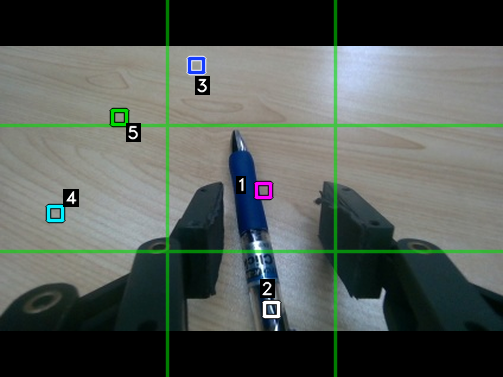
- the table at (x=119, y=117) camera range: 147 mm.
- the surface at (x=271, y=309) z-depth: 90 mm.
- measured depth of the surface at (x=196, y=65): 169 mm.
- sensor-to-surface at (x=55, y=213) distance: 118 mm.
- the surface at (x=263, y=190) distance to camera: 122 mm.
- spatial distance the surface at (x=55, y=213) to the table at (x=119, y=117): 62 mm.
